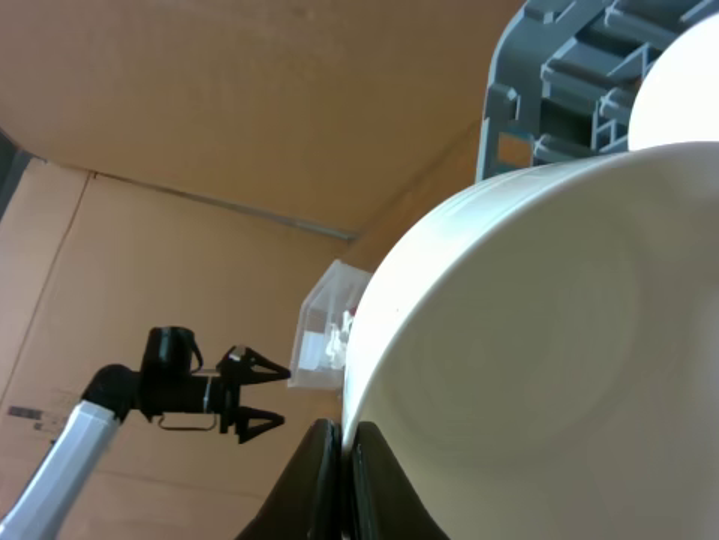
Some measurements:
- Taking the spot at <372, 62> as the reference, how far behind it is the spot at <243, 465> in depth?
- 510 millimeters.
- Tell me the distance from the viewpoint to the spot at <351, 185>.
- 880 millimeters.
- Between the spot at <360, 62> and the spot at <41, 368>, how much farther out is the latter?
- 422 millimeters.
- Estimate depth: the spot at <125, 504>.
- 993 millimeters.
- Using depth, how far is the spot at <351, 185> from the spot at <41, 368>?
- 734 millimeters.
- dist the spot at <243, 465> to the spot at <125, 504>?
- 251 millimeters.
